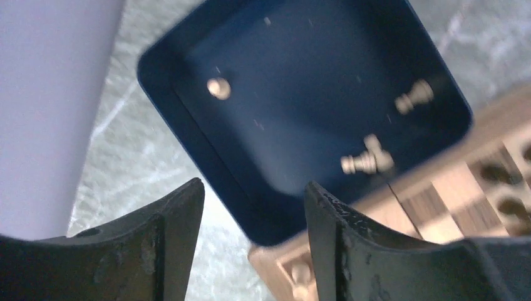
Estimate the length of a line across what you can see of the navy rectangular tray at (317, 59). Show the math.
True size ≈ 18.4 cm
Edges: (191, 156), (418, 19)
Apparent size = sqrt((418 - 191)^2 + (156 - 19)^2) = 265 px
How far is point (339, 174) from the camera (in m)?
0.249
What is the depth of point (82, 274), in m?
0.052
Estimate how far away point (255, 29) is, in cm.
23.9
